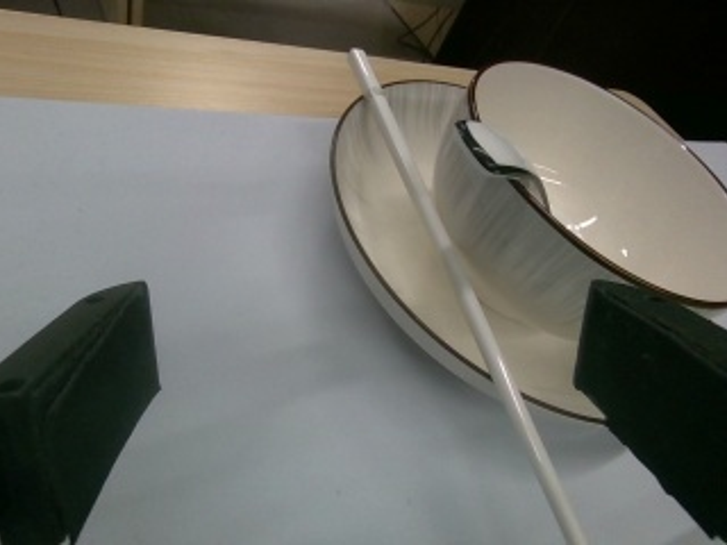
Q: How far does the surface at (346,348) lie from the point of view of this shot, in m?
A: 0.180
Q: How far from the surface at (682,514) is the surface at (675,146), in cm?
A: 14.5
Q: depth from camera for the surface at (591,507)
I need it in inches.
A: 7.2
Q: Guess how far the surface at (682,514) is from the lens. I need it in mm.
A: 198
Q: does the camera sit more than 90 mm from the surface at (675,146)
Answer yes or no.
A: Yes.
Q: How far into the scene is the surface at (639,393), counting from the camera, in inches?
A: 3.2
